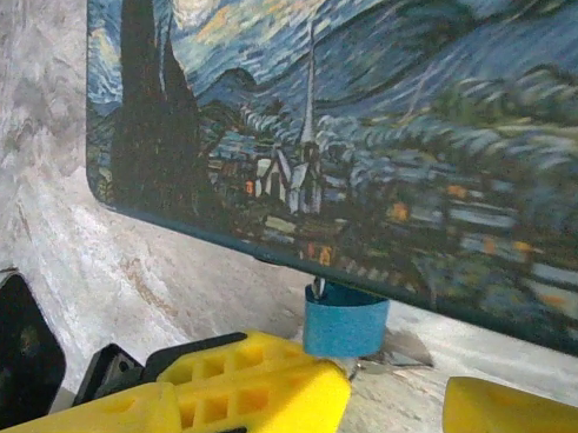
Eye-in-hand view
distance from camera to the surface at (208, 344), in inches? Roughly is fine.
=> Roughly 7 inches.
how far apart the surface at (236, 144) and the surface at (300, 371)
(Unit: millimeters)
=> The distance is about 83 millimeters.
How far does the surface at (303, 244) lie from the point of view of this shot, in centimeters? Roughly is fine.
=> About 9 centimeters from the camera.
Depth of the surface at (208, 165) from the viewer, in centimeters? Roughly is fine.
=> The surface at (208, 165) sits about 11 centimeters away.
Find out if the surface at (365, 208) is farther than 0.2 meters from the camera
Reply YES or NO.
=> NO
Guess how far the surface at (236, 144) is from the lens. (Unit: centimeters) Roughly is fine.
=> 10 centimeters, roughly.
